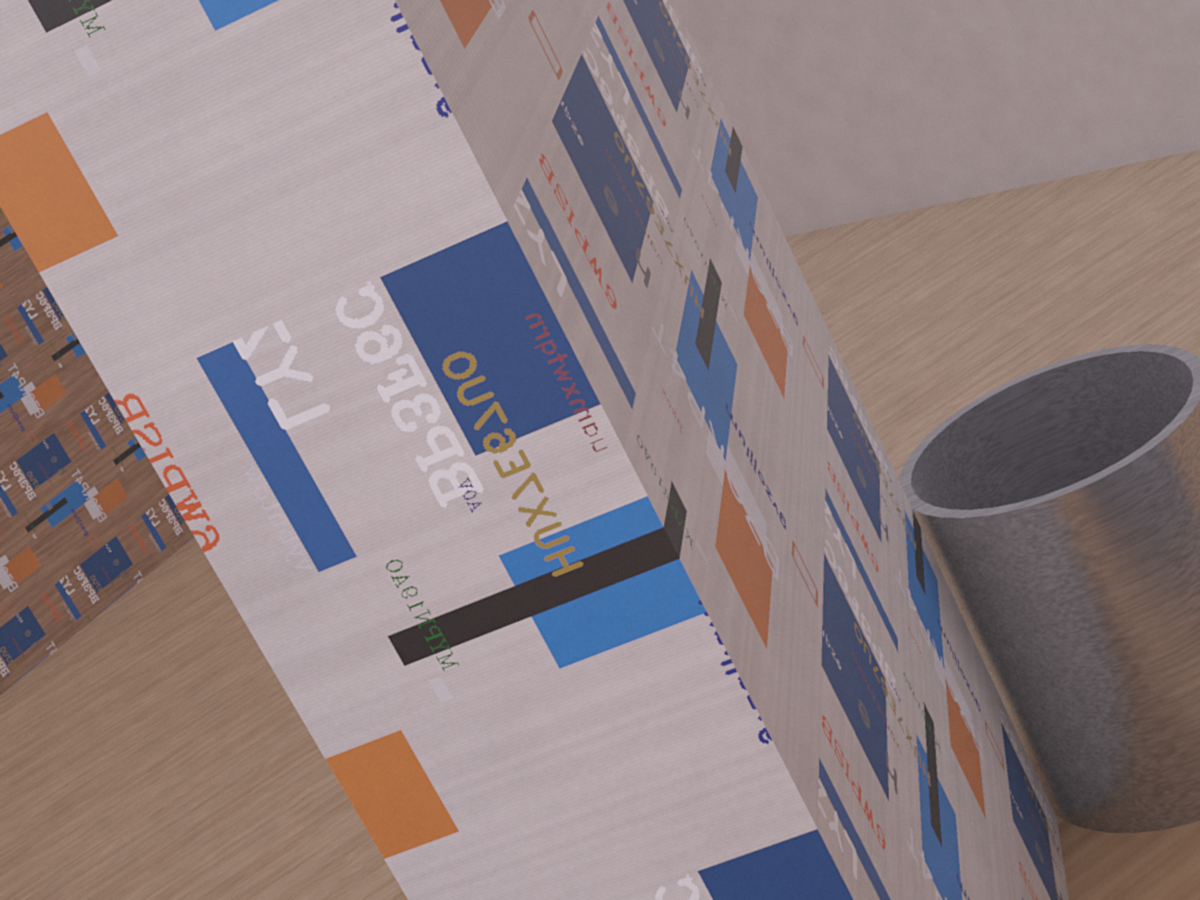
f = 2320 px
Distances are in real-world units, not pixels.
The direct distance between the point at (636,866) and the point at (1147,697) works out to 8 inches.
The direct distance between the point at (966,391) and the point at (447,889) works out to 110 inches.
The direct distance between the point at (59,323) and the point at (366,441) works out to 147 inches.
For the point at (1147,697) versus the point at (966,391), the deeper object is the point at (966,391).
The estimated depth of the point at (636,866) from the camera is 12 inches.
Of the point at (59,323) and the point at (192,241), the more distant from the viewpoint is the point at (59,323).
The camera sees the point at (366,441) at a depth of 11 inches.
